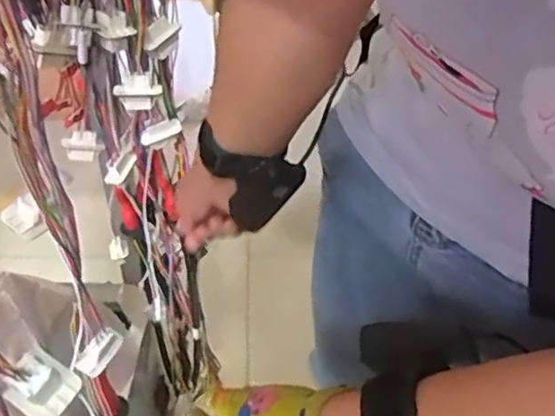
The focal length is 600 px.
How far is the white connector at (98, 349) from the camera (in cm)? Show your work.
Edge pixels: (114, 329), (80, 373)
Actual size ≈ 4.3 cm
Size in pixels = √((114 - 80)² + (373 - 329)²) = 56 px
Depth = focal length · actual size / size in pixels = 600 · 4.3 / 56 = 46.1 cm
